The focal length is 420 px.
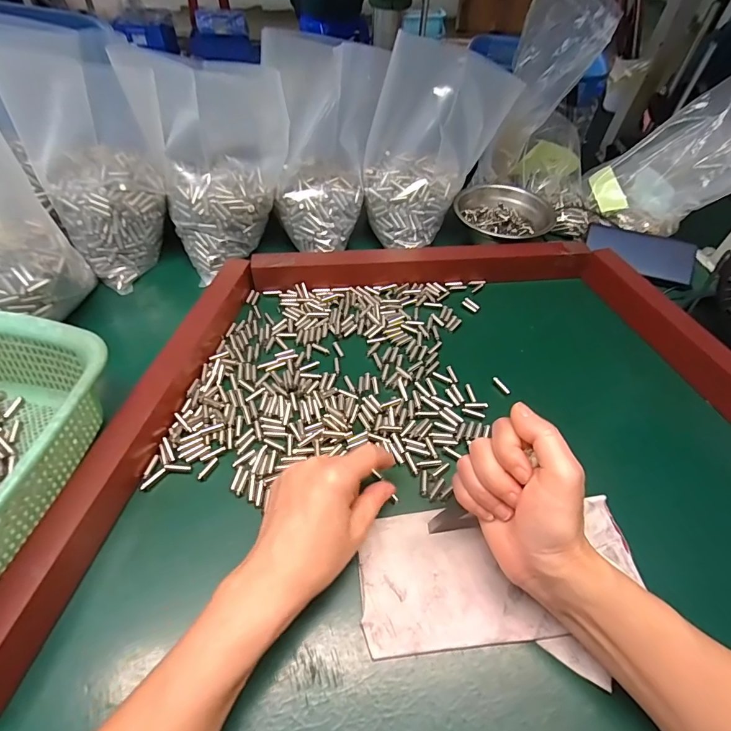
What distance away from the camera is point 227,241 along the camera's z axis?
1.604ft

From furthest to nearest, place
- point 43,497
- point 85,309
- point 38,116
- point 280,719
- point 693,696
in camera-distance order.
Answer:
point 85,309, point 38,116, point 43,497, point 280,719, point 693,696

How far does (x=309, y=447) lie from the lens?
350 millimetres

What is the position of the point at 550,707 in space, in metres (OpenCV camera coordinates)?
(0.110, 0.203, 0.247)

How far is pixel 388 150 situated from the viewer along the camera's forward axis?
0.51m

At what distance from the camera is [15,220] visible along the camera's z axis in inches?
16.31

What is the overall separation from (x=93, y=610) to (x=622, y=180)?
0.72 metres

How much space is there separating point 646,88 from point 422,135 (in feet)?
1.38

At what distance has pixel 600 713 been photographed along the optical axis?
0.804 ft

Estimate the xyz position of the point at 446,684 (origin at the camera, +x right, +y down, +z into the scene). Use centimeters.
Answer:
(4.9, 19.3, 25.2)

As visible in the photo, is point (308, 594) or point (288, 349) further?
point (288, 349)

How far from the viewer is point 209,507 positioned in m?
0.32

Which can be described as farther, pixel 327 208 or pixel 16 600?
pixel 327 208

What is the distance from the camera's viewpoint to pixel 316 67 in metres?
0.42

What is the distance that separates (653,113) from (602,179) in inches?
6.31

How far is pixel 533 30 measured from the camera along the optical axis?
50.5 cm

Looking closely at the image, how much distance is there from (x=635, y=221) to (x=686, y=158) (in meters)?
0.09

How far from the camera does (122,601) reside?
27.8cm

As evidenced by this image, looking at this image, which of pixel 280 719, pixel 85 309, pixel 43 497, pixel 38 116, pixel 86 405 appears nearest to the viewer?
pixel 280 719

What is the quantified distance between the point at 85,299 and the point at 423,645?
46.2 cm

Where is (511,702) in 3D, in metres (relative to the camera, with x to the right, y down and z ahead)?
(0.087, 0.201, 0.248)

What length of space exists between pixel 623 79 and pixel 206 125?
65.0cm

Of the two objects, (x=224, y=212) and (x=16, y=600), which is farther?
(x=224, y=212)
